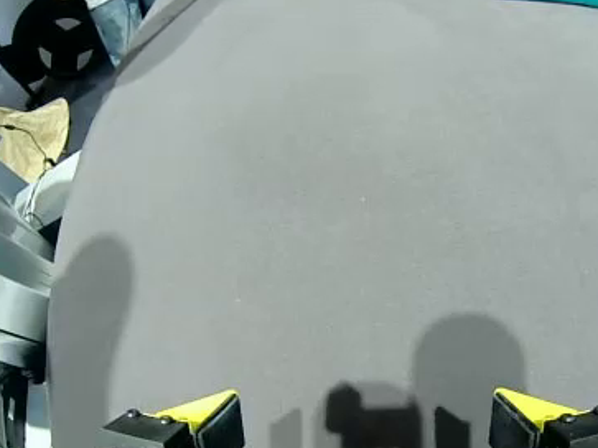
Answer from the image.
Which one is more in the foreground, the point at (203,2) or the point at (116,415)? -> the point at (116,415)
Pick the nearer of the point at (170,73) and the point at (129,185). -> the point at (129,185)
Pick the nearer of the point at (595,307) and the point at (302,208). -> the point at (595,307)
Distance between the point at (129,185) and the point at (170,73) please -> 19.2 centimetres
the camera and the point at (394,313) less than 37 centimetres apart? Yes or no? -> yes
